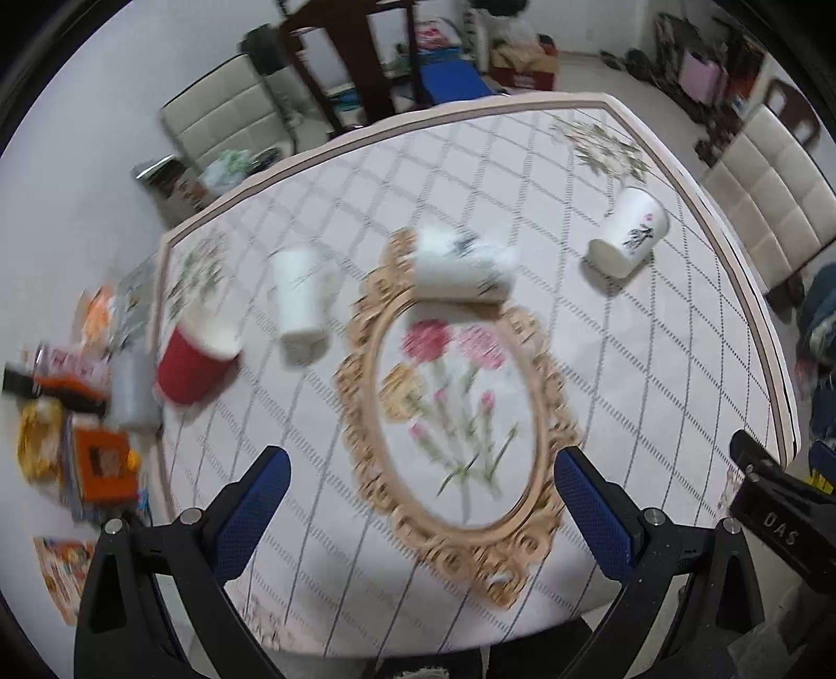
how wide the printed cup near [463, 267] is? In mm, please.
67 mm
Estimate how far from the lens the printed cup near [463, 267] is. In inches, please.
10.6 in
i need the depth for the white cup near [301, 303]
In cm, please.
29.4 cm
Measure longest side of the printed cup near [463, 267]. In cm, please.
9.5 cm
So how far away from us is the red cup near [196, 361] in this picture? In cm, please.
29.1 cm
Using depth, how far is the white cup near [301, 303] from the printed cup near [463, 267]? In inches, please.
6.2 in
